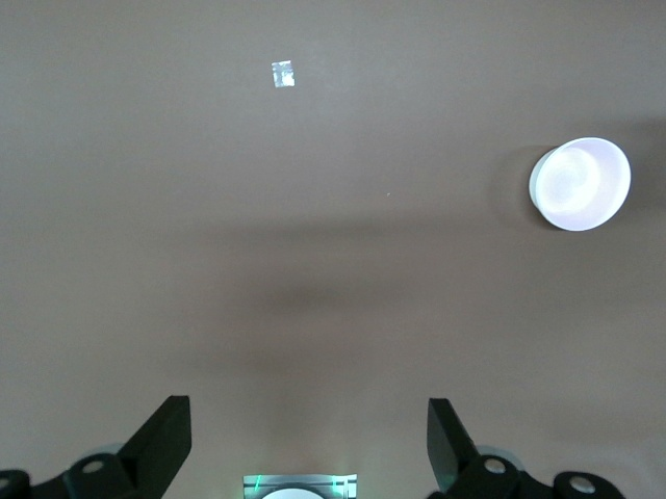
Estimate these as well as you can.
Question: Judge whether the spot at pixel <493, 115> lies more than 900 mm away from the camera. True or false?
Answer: false

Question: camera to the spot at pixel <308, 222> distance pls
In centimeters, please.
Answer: 57.2 cm.

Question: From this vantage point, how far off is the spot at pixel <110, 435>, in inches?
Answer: Roughly 26.2 in.

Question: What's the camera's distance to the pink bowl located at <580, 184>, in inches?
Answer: 22.0 in, roughly.

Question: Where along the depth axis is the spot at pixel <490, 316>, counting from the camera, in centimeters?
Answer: Around 61.6 cm.

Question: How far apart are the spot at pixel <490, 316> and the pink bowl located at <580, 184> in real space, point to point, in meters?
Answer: About 0.226 m, straight-line.

